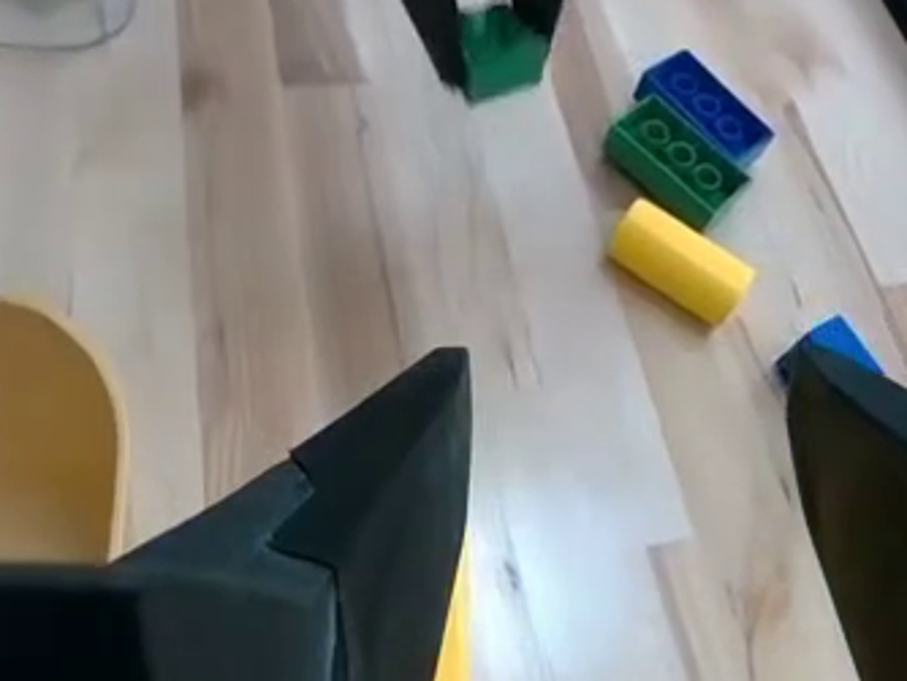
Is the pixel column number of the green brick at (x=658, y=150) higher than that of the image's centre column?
yes
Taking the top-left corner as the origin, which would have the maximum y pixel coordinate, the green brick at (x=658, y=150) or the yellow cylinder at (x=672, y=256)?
the yellow cylinder
